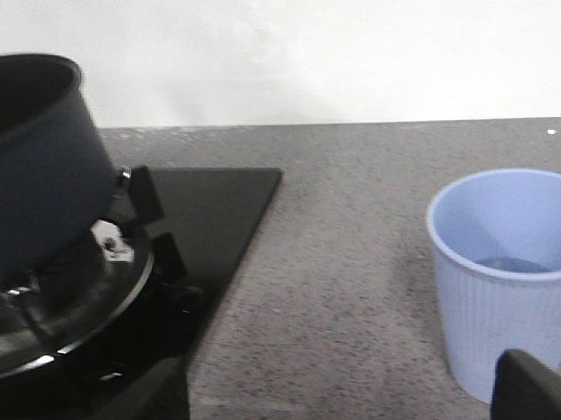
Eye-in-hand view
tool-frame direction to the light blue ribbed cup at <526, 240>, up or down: down
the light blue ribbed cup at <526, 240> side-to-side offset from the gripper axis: 9.6 cm to the right
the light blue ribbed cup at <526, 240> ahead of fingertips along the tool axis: 16.9 cm
